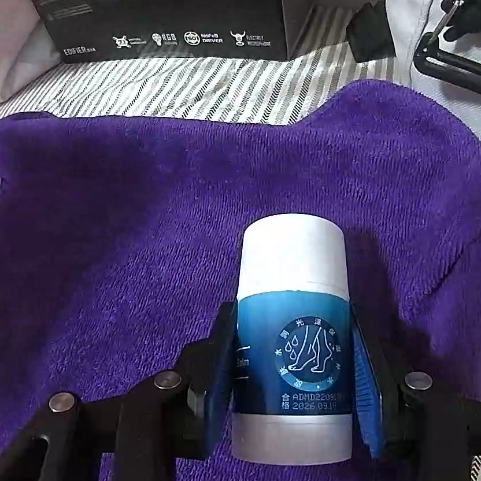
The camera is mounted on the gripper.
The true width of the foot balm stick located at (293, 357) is 32 millimeters.
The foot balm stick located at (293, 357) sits 87 millimeters from the camera.
